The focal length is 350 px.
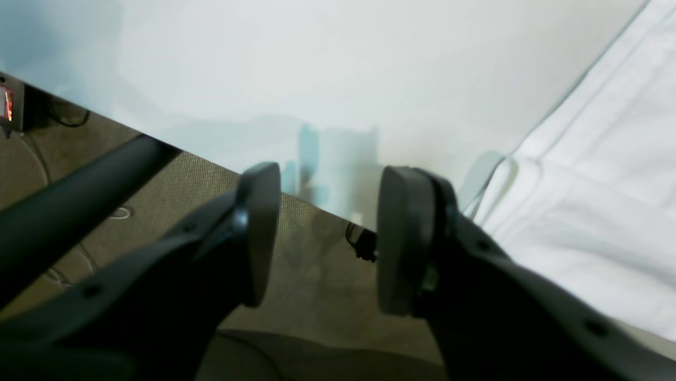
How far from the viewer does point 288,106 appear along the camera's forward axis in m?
0.157

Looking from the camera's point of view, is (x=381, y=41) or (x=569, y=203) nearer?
(x=381, y=41)

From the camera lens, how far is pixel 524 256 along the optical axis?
224mm

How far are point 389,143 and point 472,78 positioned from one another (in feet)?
0.154

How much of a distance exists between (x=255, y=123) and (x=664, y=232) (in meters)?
0.269

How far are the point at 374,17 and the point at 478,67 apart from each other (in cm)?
5.4

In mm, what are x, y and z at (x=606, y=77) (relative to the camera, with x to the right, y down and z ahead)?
(132, -55, 181)

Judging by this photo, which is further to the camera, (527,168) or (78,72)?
(527,168)

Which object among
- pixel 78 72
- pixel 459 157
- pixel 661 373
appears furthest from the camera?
pixel 459 157

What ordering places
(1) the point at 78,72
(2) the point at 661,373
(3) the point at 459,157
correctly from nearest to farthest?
(2) the point at 661,373 < (1) the point at 78,72 < (3) the point at 459,157

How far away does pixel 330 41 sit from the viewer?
14.9cm

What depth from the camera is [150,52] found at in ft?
0.451

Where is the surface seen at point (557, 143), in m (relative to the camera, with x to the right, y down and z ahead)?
(0.116, -0.024, 0.193)

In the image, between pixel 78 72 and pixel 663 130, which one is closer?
pixel 78 72

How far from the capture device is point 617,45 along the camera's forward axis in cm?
17.5

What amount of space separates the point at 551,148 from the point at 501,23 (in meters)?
0.074

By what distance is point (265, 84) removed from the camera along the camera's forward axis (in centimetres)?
15.1

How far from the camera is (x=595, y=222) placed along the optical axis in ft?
0.730

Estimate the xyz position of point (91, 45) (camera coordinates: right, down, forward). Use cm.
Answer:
(-9.4, -5.5, 13.1)

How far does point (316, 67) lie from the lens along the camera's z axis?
0.152m

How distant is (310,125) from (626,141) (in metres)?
0.176

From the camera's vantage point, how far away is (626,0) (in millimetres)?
165

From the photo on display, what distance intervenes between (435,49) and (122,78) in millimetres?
131
